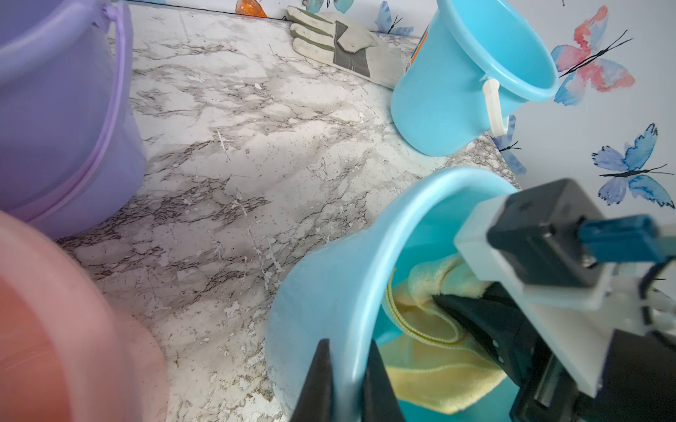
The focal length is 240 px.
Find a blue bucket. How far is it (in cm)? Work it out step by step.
Location: (444, 88)
Edges: (427, 29), (504, 131)
Apparent span = √((504 - 427)² + (131 - 29)²) = 128 px
Real span ≈ 17.0 cm
Distance from the camera = focal length × real span / apparent span = 240 × 17.0 / 128 = 31.9 cm
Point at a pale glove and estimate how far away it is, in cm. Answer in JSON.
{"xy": [334, 41], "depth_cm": 47.7}
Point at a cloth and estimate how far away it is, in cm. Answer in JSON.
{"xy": [461, 378], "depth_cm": 16.6}
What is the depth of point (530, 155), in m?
0.582
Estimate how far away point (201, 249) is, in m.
0.261
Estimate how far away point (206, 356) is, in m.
0.229
